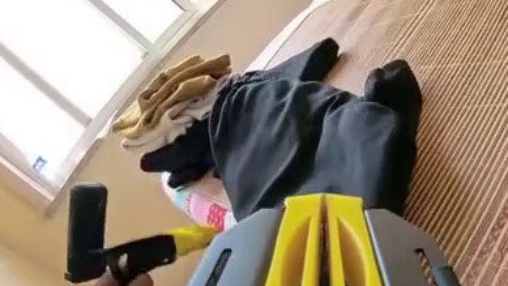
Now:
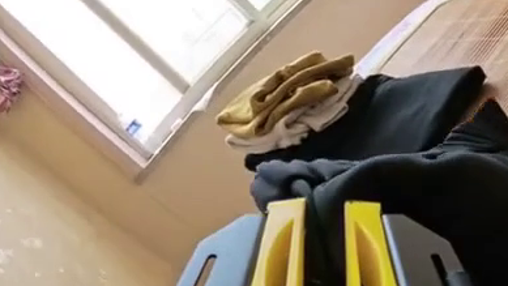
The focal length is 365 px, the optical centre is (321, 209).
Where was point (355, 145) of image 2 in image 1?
[233, 126]
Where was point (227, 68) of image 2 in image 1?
[125, 97]
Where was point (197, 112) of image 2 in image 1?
[99, 141]
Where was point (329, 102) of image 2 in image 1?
[210, 95]
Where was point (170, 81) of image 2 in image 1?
[73, 116]
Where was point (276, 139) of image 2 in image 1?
[164, 132]
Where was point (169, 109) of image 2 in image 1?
[73, 143]
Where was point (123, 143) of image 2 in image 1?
[30, 179]
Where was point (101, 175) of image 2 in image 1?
[11, 213]
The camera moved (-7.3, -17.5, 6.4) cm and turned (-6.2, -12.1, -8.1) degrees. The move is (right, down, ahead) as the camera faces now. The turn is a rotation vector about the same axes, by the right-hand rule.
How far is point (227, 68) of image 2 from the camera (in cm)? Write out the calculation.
Match in image 1: (125, 97)
Lens distortion: too large to triangulate
Depth ≈ 172.9 cm
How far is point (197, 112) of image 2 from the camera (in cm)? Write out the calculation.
Match in image 1: (99, 141)
Lens distortion: too large to triangulate
Depth ≈ 161.9 cm
